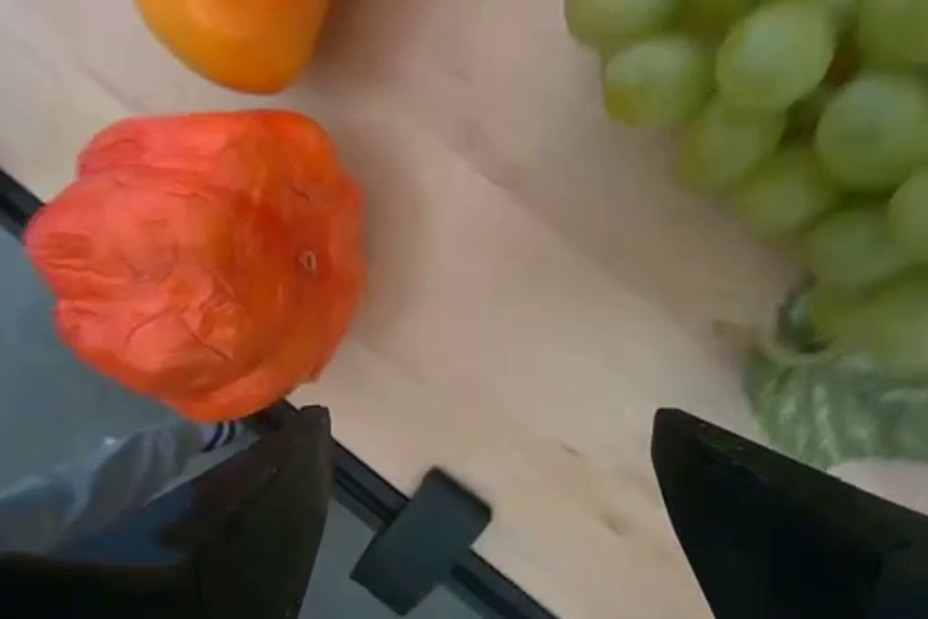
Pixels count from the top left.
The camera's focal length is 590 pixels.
Quick one: gripper-relative move to the orange-red pepper, all three components, in millimeters? No need to be exact. Return JSON. Count right and down and forward as positive. Answer: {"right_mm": -60, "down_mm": -28, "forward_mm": 23}
